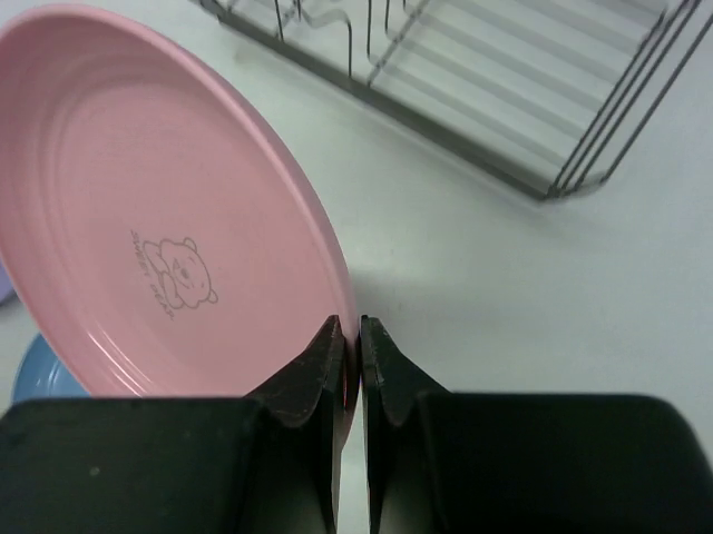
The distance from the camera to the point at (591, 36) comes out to 16 in.
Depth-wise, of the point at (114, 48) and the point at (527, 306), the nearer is the point at (114, 48).
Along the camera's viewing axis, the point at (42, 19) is 6 in out.
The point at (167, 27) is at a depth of 19 in.
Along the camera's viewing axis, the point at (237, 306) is 7 in out.
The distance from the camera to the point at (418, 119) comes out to 16 in.
